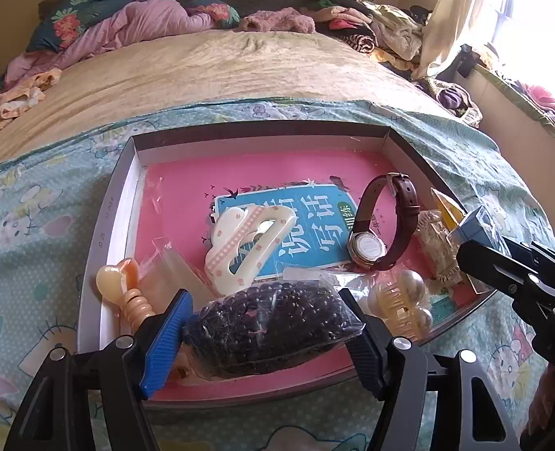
- Distance from camera to the surface at (393, 42) minus distance to the tray at (117, 233): what is it in cm?
= 100.9
- the surface at (249, 81) or the surface at (338, 46) nearer to camera
= surface at (249, 81)
- distance from camera to the surface at (454, 163) in cm?
= 30.8
- Is the distance from the camera to the surface at (142, 261) greater than the distance to the surface at (187, 294)?
= yes
